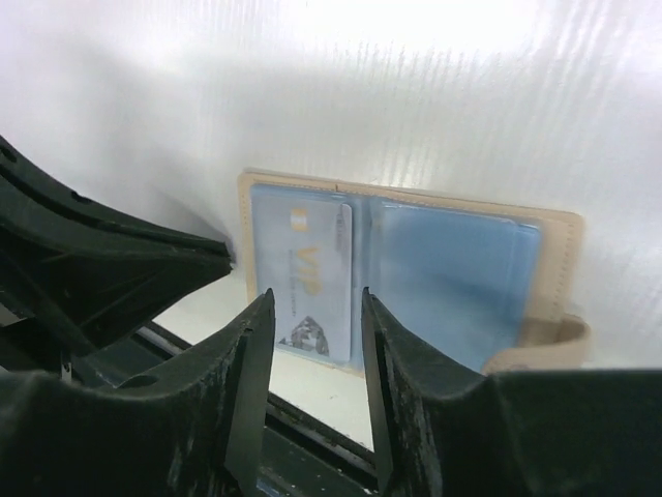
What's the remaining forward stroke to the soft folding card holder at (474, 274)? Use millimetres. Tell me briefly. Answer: 18 mm forward.
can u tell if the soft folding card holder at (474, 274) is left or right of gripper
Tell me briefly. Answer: From what I can see, right.
